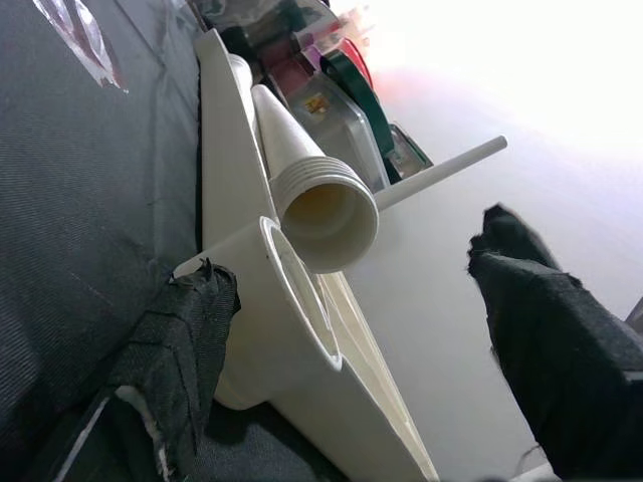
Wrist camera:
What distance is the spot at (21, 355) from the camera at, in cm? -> Depth: 8.3 centimetres.
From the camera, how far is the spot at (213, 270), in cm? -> It's about 10.1 centimetres away.
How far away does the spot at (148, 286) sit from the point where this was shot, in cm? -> Approximately 14.5 centimetres.
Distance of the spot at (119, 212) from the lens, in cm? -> It's about 15.0 centimetres away.
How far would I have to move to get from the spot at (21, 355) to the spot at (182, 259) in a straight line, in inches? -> Around 4.2 inches, point to point.
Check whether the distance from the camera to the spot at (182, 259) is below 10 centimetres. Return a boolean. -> false
